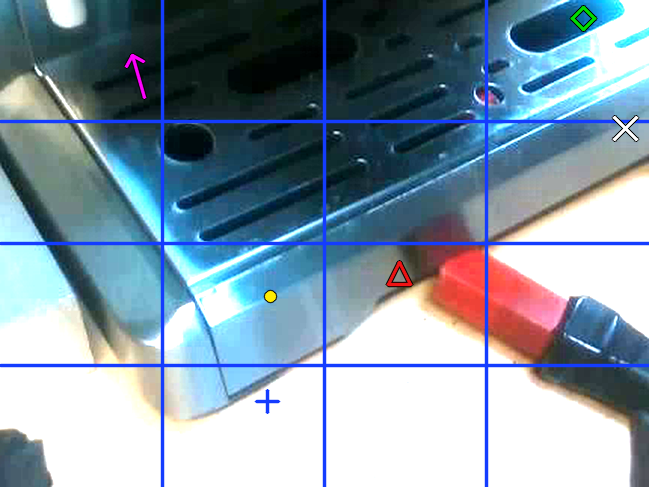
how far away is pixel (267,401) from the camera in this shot 33.0 centimeters.
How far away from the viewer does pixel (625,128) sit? 36.1 centimeters.
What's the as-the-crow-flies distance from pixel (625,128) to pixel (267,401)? 17.4 centimeters.
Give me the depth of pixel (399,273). 33.5 centimeters.
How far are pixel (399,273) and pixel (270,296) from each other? 5.9 centimeters.
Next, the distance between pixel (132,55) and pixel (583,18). 18.7 centimeters.
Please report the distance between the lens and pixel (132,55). 34.8 centimeters.
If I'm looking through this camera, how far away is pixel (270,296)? 29.8 centimeters.
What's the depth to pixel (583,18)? 38.9 centimeters.
